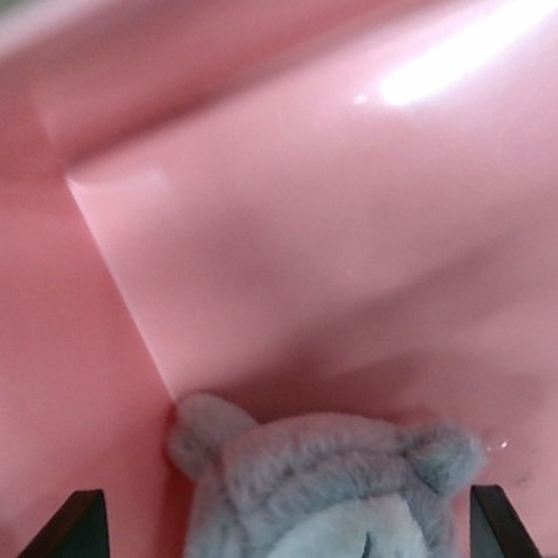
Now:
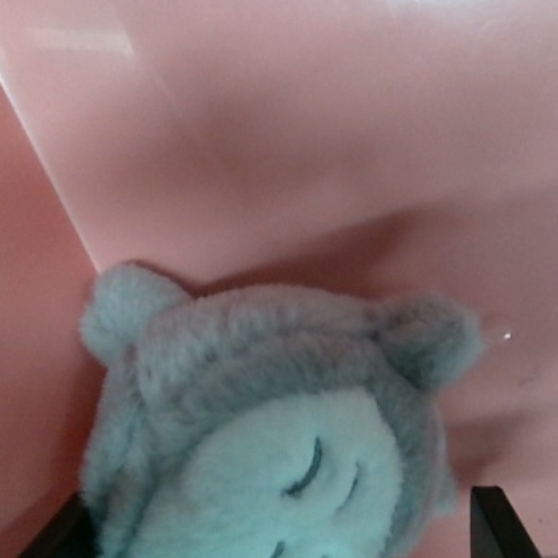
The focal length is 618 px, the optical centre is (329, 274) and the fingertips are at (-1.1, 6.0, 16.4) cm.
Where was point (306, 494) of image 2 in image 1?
out of view
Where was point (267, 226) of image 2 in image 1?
[308, 360]
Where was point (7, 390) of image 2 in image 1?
[116, 494]
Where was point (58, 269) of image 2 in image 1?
[147, 398]
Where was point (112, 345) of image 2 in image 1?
[198, 460]
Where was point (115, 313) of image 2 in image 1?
[199, 434]
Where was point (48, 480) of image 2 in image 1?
out of view
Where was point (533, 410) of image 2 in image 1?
[529, 504]
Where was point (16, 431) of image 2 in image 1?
[128, 530]
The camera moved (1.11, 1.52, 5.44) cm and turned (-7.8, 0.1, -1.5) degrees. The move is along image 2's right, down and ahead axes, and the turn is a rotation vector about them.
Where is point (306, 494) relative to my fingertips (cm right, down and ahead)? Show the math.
Same point in image 1: out of view, so can't triangulate
Estimated depth ≈ 12.5 cm
Right of the camera = (x − centre x) × depth ÷ focal length = (306 − 329) × 12.5 ÷ 618 = -0.5 cm
Down from the camera = (y − centre y) × depth ÷ focal length = (494 − 274) × 12.5 ÷ 618 = 4.4 cm
Offset = (right, down, depth) − fingertips = (-0.5, 4.4, 12.5) − (-1.1, 6.0, 16.4) = (0.6, -1.6, -3.9) cm
Is that point where the fingertips would close? no
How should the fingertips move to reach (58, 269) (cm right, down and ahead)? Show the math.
Same point in image 1: (147, 398)
Lens distortion: small
With the camera's turn undone = (147, 398) rotated by (7.8, -0.1, 1.5) degrees = (147, 308)
Disparity in x = 147 − 58 = 89 px
Pixels from centre = 147 − 329 = -182 px
Depth = (focal length × move right − pixels from centre × move ahead) ÷ disparity = (618 × 1.11 − (-182) × 5.44) ÷ 89 = (685.98 − (-990.08)) ÷ 89 = 1676.06 ÷ 89 = 18.8 cm
Right of the camera = (x − centre x) × depth ÷ focal length = (58 − 329) × 18.8 ÷ 618 = -8.2 cm
Down from the camera = (y − centre y) × depth ÷ focal length = (269 − 274) × 18.8 ÷ 618 = -0.2 cm
Offset = (right, down, depth) − fingertips = (-8.2, -0.2, 18.8) − (-1.1, 6.0, 16.4) = (-7.1, -6.2, 2.4) cm
Is that point where the fingertips would close? no
